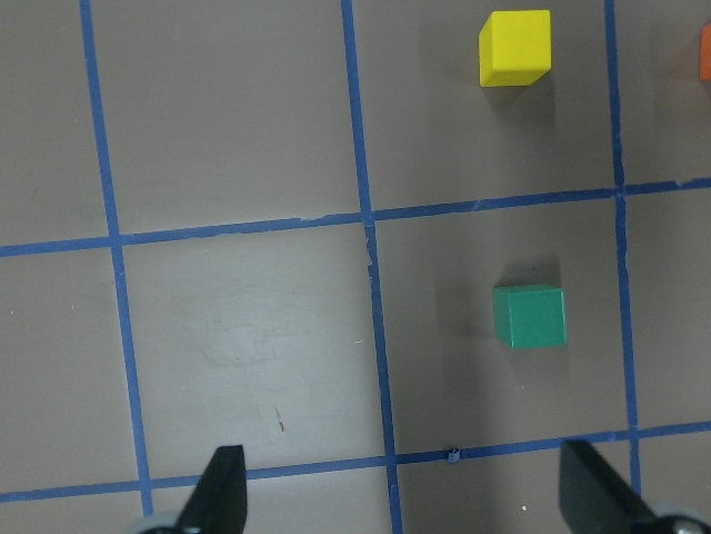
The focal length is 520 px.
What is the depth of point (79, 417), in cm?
49.3
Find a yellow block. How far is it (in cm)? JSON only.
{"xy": [514, 48], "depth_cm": 42.8}
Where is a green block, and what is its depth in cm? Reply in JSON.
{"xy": [531, 317], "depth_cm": 44.4}
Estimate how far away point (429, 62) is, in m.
0.477
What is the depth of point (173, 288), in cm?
48.7
